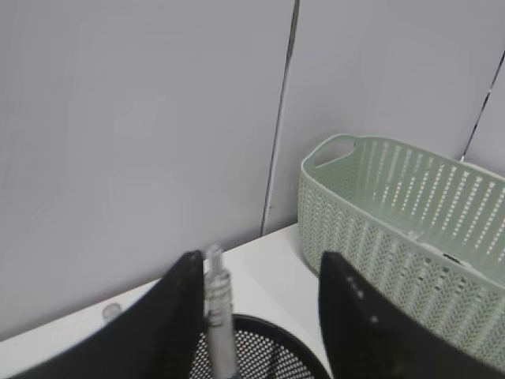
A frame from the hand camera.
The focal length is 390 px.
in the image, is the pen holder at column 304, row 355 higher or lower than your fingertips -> The pen holder at column 304, row 355 is lower in the image.
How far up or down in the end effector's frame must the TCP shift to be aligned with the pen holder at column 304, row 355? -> It's 5.6 cm down in the gripper's frame.
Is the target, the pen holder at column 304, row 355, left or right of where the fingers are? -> My answer: right.
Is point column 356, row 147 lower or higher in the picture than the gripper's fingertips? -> In the picture, point column 356, row 147 appears higher than the gripper's fingertips.
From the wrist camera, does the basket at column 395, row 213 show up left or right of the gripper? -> My answer: right.
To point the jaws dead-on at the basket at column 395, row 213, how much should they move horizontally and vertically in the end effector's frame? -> Go 14.6 cm right and 11.0 cm down.
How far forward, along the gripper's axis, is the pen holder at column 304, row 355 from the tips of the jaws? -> About 2.5 cm.
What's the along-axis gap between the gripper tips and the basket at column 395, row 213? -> Still 26.4 cm.
